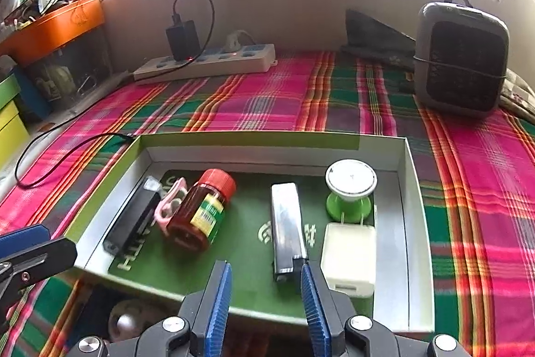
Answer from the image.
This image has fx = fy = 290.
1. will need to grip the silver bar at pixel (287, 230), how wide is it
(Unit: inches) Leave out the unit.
0.8
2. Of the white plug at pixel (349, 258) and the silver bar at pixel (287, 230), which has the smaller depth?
white plug
